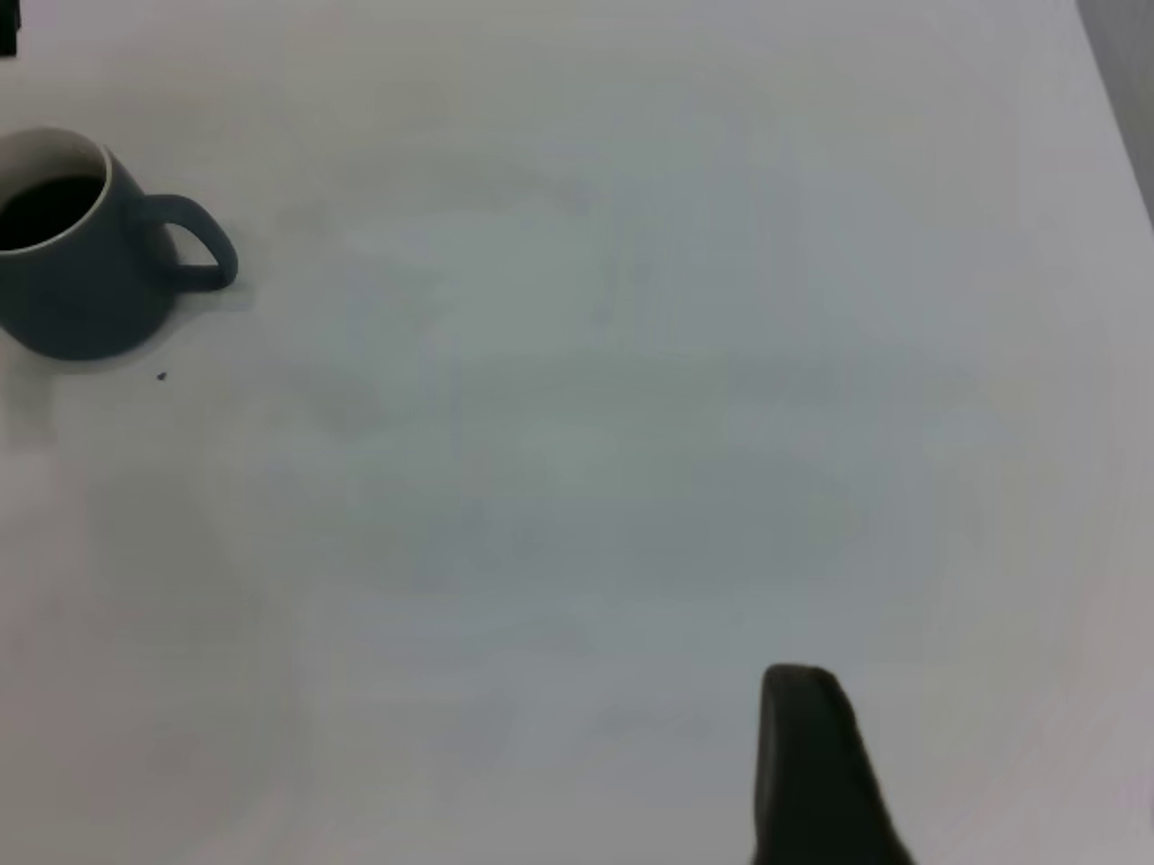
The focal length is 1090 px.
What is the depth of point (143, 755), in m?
0.472
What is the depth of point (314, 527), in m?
0.523
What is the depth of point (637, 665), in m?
0.490
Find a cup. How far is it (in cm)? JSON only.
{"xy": [94, 278], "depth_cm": 52.2}
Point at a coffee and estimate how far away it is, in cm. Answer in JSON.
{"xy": [54, 206], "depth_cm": 55.7}
